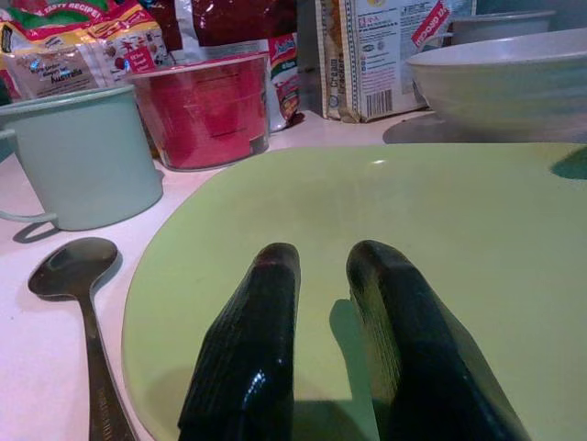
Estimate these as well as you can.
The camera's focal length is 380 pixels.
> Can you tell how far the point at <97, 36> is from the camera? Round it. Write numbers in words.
Thirty-six centimetres.
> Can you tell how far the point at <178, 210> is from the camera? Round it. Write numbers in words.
Twenty-three centimetres.
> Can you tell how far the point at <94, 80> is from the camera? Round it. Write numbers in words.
Thirty-five centimetres.
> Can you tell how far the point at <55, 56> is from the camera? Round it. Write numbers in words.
Thirty-three centimetres.
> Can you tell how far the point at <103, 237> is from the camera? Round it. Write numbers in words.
Twenty-four centimetres.
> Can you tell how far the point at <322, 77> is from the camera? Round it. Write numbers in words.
Forty-four centimetres.
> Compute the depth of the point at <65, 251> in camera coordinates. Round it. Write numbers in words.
Twenty-one centimetres.
